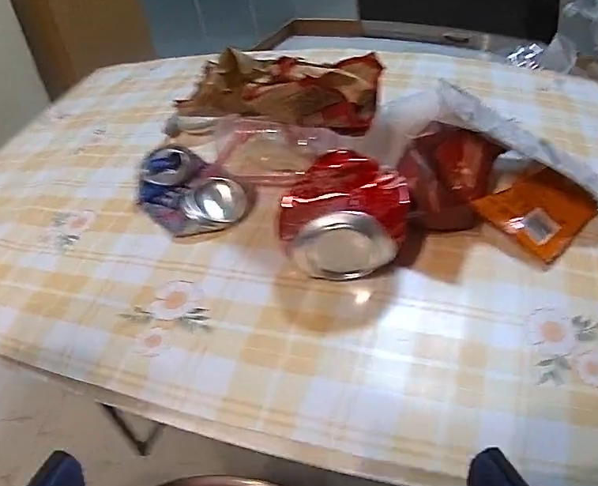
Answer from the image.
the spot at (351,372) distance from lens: 28.8 cm
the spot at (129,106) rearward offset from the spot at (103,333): 31.7 cm
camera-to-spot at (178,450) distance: 77.1 cm
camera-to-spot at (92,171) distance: 52.5 cm
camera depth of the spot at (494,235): 36.2 cm
